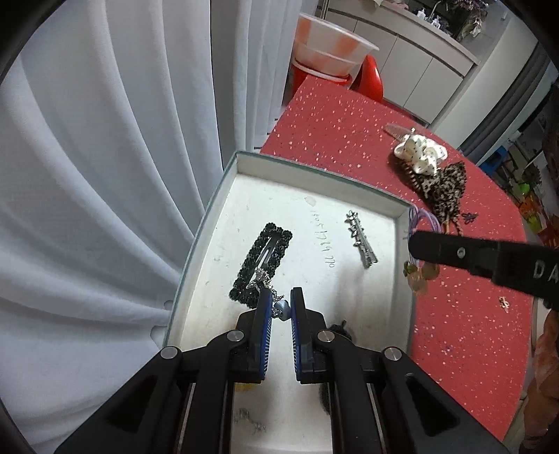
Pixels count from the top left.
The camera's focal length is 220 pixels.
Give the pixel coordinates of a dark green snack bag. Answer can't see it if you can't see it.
can't see it
What's the camera depth reading for the white box at (x=245, y=164)? Use inches. Answer can't see it if you can't see it.
Approx. 8.9 in
what is distance between the spot at (x=371, y=74) and the spot at (x=270, y=59)
Use inches.
Approx. 13.9 in
From the camera, how far is the black clip at (x=262, y=262)? Use inches. Answer can't see it if you can't see it.
Approx. 7.8 in
